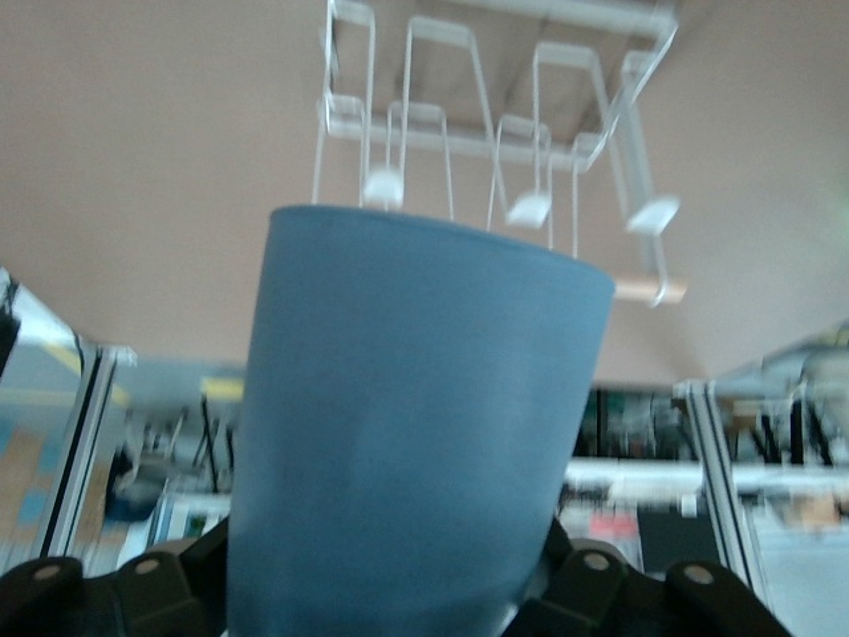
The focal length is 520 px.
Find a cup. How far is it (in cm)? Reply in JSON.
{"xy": [405, 426], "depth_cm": 9.2}
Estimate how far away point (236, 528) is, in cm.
11.1
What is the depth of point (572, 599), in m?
0.094
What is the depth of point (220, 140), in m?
0.443
